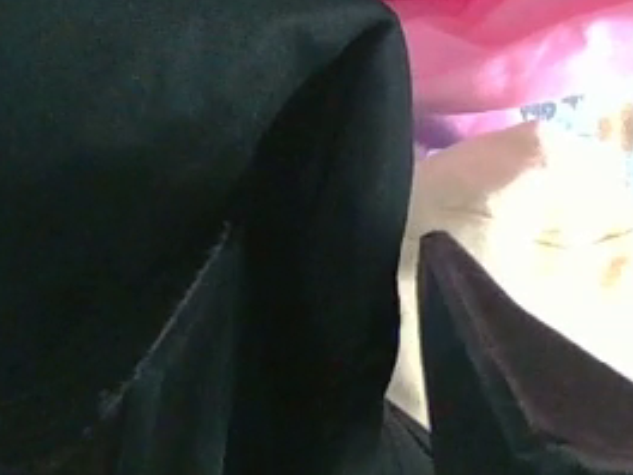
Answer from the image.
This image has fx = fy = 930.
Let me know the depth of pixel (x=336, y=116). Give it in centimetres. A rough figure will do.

15 centimetres

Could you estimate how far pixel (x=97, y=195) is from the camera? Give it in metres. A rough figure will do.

0.14 metres

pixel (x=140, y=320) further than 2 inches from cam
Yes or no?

yes

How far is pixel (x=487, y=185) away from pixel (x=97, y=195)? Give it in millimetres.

218 millimetres

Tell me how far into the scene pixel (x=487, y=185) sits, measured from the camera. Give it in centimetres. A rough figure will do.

33 centimetres

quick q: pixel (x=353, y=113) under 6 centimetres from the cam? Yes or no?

no

